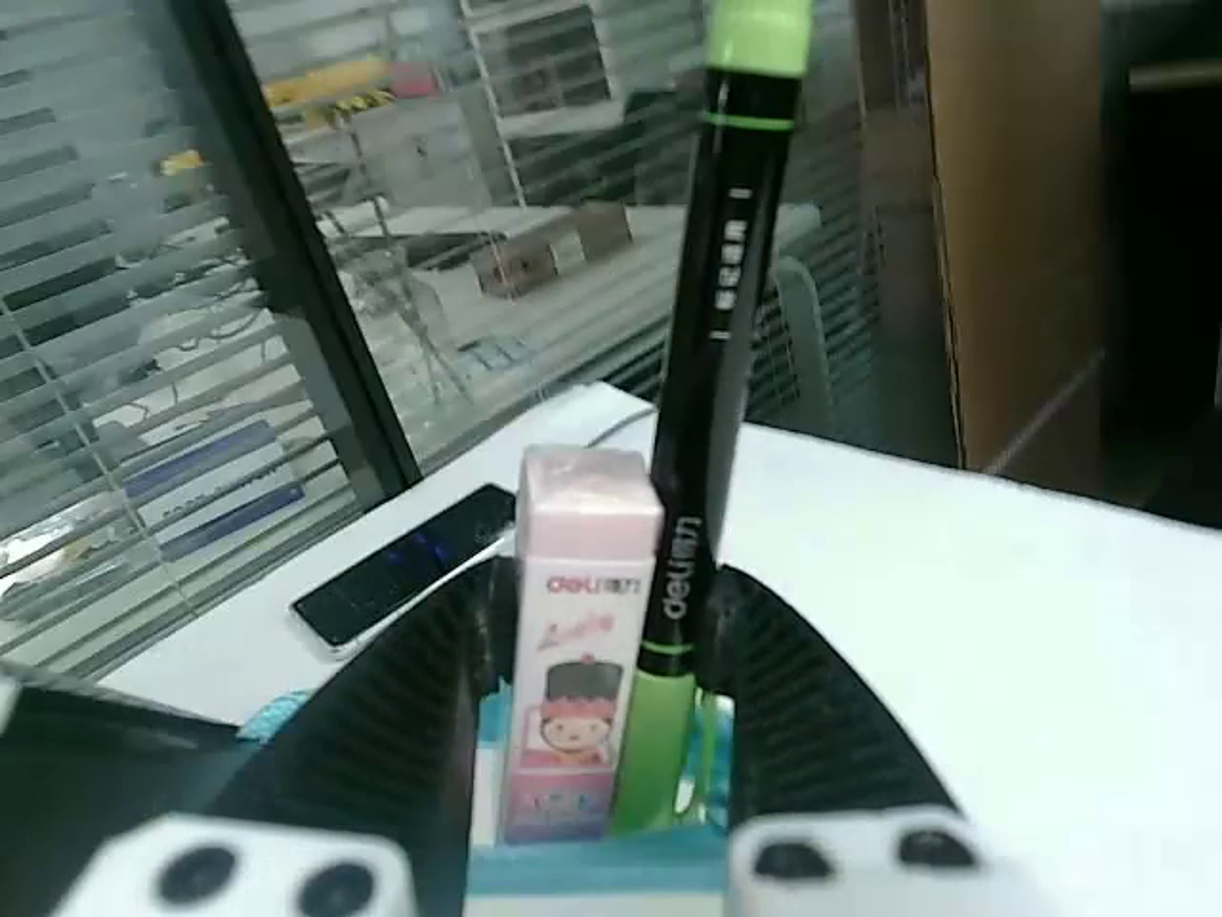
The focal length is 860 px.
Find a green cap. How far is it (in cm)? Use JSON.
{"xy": [758, 35], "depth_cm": 10.2}
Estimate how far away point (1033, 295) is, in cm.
132.1
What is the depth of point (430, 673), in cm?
10.7
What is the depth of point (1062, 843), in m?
0.325
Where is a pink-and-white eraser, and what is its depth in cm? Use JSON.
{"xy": [575, 652], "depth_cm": 13.0}
